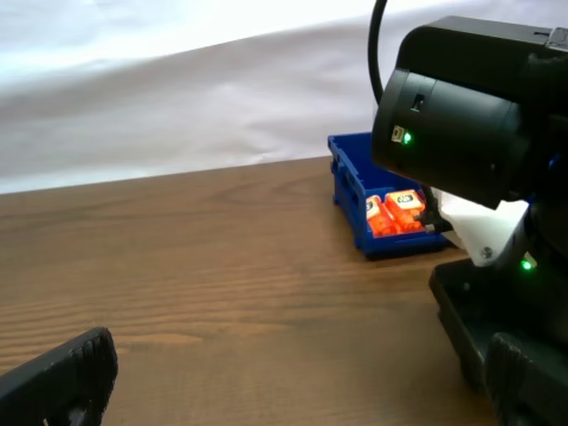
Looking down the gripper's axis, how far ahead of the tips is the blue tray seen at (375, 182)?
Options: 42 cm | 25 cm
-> 42 cm
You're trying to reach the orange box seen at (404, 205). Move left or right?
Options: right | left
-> right
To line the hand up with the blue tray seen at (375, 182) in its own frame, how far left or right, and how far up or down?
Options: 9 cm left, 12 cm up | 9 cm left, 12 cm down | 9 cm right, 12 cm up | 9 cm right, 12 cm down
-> 9 cm right, 12 cm down
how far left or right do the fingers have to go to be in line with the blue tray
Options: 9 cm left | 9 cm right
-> 9 cm right
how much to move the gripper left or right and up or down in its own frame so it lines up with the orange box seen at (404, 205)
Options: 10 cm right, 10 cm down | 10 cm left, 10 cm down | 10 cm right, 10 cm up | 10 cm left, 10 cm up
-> 10 cm right, 10 cm down
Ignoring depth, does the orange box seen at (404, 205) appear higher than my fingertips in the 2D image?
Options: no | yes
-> yes
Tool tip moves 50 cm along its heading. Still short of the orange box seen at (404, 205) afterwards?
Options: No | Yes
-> No
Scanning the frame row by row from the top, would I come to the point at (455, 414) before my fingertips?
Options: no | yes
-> no
